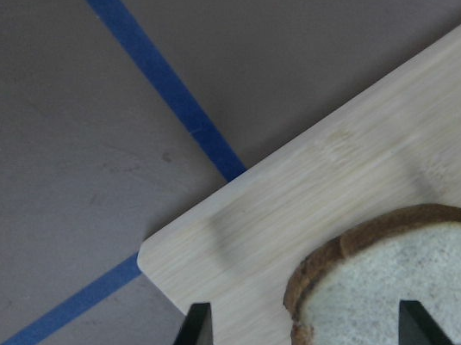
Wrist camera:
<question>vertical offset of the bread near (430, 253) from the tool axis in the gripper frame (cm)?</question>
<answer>2.3 up</answer>
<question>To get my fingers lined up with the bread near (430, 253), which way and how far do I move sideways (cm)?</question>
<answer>5.4 to the right</answer>
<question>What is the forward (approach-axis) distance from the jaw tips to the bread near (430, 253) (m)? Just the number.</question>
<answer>0.011</answer>
